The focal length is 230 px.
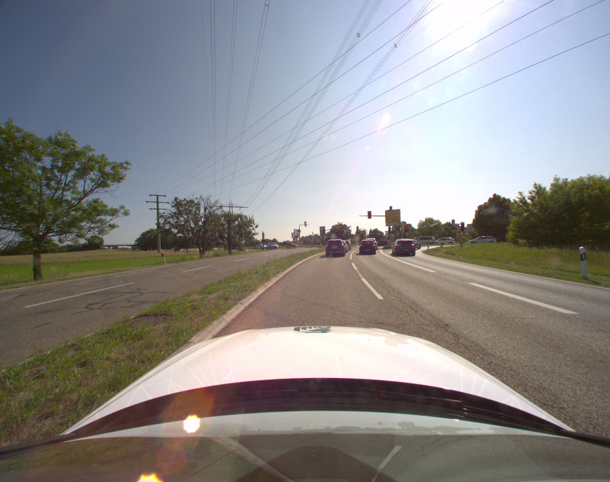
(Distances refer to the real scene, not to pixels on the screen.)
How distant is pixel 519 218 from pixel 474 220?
29.2 m

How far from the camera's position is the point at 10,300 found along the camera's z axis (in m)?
6.19

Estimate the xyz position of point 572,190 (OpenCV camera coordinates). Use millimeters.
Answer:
(24956, -4588, 21595)

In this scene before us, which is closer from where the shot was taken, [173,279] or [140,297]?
[140,297]

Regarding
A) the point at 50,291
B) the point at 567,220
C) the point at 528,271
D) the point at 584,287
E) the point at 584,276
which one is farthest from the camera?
the point at 567,220

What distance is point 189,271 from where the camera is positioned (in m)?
11.7

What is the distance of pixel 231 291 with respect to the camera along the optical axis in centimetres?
618

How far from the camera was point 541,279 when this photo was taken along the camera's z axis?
796 cm

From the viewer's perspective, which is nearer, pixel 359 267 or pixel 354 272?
pixel 354 272

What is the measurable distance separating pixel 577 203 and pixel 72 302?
111ft

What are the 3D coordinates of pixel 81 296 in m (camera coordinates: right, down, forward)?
(-6.46, 1.60, 6.48)

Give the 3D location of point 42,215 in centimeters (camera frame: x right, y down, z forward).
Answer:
(-1166, -104, 999)

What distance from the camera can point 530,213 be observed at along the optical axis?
2513 centimetres

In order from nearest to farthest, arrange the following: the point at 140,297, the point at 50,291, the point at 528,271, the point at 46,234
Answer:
the point at 140,297
the point at 50,291
the point at 528,271
the point at 46,234

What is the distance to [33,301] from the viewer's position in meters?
6.08

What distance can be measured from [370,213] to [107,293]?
38.2m

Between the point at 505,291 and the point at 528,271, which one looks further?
the point at 528,271

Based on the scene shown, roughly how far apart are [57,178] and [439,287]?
17.9m

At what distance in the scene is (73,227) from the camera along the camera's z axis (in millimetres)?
11172

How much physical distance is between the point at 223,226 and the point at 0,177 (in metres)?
19.8

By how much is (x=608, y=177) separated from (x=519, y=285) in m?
32.0

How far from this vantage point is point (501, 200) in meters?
47.5

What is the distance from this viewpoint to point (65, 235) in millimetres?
12261
